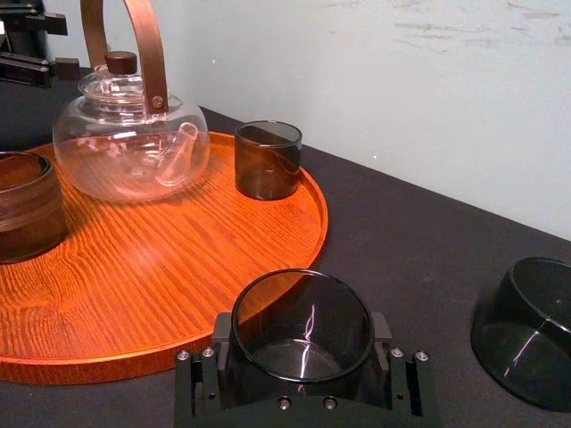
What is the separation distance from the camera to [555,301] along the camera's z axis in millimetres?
232

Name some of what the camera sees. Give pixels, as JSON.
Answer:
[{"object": "glass", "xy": [301, 308]}]

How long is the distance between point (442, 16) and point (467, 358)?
1.052 feet

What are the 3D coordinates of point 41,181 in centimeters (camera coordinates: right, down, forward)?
(-17.4, -2.7, 24.7)

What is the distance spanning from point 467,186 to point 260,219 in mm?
244

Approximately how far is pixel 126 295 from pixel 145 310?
2.2 centimetres

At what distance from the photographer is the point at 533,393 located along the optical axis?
196mm

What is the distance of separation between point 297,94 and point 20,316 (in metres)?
0.406

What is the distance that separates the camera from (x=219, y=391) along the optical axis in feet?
0.467

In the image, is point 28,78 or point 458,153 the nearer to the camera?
point 28,78

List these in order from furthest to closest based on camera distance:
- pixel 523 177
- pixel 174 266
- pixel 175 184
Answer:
pixel 523 177 > pixel 175 184 > pixel 174 266

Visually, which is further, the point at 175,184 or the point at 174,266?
the point at 175,184

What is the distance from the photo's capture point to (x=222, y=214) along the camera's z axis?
0.333 metres

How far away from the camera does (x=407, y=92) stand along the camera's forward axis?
39.9 centimetres

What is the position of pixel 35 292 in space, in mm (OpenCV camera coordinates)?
(-171, 49, 236)

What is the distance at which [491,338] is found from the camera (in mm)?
211

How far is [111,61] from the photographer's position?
0.308 m

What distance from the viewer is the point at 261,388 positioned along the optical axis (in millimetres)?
153
